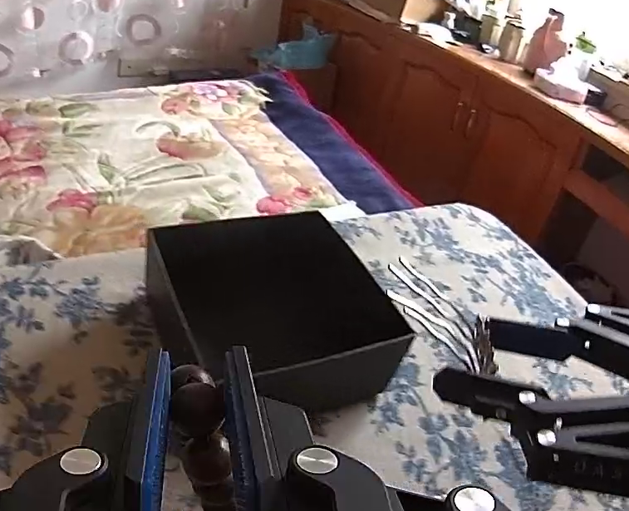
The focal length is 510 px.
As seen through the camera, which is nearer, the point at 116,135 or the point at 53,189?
the point at 53,189

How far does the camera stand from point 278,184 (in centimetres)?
107.9

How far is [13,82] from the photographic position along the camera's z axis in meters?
1.689

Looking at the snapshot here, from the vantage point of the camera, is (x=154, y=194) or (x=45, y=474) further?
(x=154, y=194)

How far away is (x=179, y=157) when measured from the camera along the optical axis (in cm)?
108.0

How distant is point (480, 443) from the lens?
1.012 feet

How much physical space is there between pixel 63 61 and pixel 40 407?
1944 millimetres

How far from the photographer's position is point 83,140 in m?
1.057

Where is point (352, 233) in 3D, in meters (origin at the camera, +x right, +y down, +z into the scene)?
(0.035, -0.020, 0.459)

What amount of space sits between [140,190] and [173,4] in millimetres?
1318

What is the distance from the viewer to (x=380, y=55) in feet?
5.829

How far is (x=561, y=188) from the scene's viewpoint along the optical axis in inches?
51.88

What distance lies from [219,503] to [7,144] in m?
1.109

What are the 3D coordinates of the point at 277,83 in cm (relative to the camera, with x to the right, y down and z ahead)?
(-9.8, -51.9, 149.0)

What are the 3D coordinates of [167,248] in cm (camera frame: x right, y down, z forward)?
(-9.3, -0.5, 31.6)

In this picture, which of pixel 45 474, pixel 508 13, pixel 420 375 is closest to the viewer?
pixel 45 474

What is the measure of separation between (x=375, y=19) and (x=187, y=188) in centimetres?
116.1

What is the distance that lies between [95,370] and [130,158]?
0.854 metres

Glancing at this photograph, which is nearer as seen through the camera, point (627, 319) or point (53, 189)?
point (627, 319)

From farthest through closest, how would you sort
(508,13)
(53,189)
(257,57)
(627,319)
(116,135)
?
(257,57) > (508,13) > (116,135) > (53,189) > (627,319)

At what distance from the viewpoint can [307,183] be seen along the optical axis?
1.106m

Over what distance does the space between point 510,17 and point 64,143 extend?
5.245 ft

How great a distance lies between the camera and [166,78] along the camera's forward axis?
2.042 metres
